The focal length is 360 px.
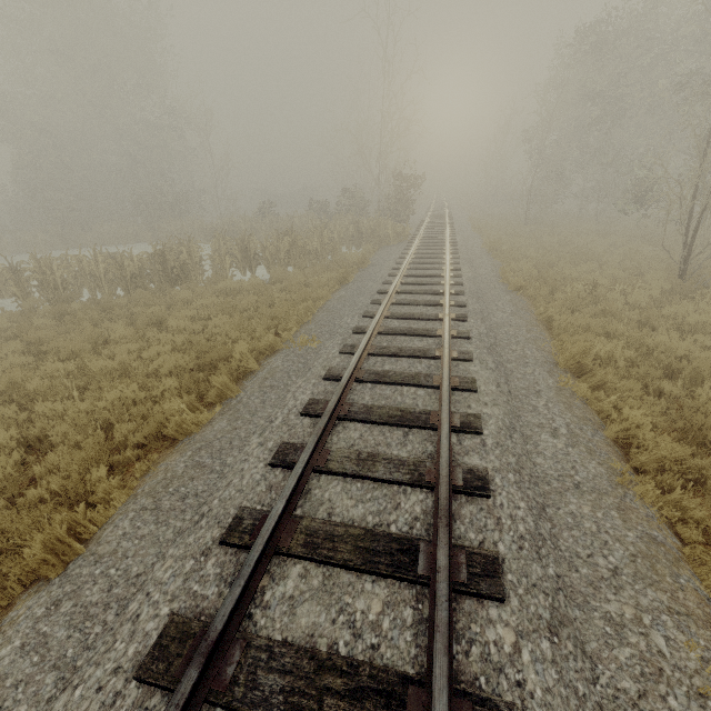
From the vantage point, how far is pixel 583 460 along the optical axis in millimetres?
4312

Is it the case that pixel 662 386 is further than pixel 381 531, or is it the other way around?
pixel 662 386

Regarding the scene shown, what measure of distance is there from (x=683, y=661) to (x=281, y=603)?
2.94 meters

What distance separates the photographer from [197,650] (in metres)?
2.38

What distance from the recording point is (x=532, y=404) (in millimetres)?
5387

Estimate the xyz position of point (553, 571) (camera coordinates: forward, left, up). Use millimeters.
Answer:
(3068, -1712, -1865)

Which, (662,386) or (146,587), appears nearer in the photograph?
(146,587)

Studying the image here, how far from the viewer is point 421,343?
23.6 feet

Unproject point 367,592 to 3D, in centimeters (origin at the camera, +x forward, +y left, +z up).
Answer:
(289, -9, -193)

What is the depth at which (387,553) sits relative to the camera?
312 centimetres

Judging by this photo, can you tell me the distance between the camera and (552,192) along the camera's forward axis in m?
23.0

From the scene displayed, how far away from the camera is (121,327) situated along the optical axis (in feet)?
29.9

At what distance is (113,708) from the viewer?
2.30m

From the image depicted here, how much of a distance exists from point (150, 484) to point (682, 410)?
7.65 meters

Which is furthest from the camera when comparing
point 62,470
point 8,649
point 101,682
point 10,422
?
point 10,422

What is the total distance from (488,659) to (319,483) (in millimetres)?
2107

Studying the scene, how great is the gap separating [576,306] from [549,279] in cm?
146

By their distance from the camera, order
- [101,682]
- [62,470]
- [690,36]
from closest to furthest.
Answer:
[101,682] → [62,470] → [690,36]

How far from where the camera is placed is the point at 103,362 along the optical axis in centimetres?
728

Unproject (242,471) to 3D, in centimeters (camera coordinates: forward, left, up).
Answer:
(422, 134, -138)
